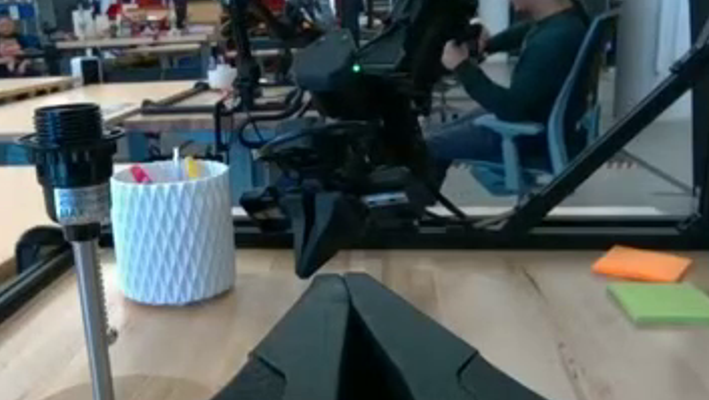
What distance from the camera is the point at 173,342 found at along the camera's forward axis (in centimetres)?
55.2

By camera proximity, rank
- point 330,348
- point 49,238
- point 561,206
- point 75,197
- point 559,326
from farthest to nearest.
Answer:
point 561,206 → point 49,238 → point 559,326 → point 75,197 → point 330,348

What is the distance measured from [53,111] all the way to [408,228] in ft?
1.691

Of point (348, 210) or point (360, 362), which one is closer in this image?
point (360, 362)

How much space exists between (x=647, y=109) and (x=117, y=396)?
0.595 meters

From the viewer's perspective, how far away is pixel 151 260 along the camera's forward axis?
598 millimetres

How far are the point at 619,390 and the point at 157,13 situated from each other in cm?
483.3

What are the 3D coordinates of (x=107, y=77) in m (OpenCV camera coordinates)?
(-1.583, -0.784, 4.008)

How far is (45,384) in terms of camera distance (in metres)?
0.489

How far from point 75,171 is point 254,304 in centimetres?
33.5

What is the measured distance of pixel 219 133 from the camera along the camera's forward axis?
7.103ft

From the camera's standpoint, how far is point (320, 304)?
9.0cm

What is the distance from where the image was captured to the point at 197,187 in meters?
0.593

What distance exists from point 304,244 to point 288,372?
534 mm

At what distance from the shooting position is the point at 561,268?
699 millimetres

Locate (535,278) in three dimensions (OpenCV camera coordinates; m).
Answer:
(0.178, 0.078, 0.671)

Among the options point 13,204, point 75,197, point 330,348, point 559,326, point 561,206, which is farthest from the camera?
point 13,204

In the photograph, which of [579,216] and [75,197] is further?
[579,216]

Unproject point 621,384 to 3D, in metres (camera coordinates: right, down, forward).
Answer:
(0.188, 0.131, 0.483)

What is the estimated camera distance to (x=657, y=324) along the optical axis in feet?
1.875

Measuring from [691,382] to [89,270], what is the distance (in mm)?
418

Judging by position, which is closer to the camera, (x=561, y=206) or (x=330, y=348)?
(x=330, y=348)

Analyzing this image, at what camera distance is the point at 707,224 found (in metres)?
0.731
